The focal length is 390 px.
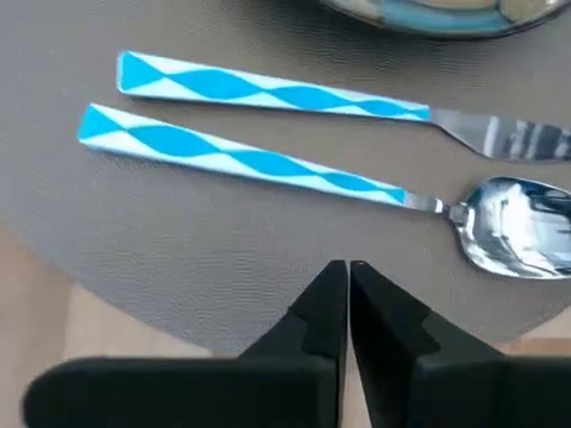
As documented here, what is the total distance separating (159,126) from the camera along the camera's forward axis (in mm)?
147

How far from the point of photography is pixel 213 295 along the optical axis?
0.147 m

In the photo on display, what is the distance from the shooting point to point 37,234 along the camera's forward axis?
0.143m

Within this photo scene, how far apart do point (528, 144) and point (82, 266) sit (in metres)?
0.190

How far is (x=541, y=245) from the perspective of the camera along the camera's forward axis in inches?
5.93

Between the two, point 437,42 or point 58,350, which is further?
point 437,42

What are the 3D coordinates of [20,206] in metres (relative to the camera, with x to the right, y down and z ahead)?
(-0.093, -0.003, 0.143)

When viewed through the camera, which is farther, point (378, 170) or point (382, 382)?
point (378, 170)

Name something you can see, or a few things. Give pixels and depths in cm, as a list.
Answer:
- knife (339, 98): 15.5 cm
- spoon (364, 189): 15.3 cm

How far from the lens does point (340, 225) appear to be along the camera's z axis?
0.154 meters

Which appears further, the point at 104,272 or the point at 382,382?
the point at 104,272

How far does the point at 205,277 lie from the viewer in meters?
0.147

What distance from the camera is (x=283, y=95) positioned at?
0.152 m

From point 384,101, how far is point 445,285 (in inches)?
3.18

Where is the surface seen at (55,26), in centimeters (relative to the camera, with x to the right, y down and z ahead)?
(-8.5, -7.0, 14.9)

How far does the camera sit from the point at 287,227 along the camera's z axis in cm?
15.2

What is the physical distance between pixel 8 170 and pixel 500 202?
18.7 cm

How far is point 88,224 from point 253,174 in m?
0.062
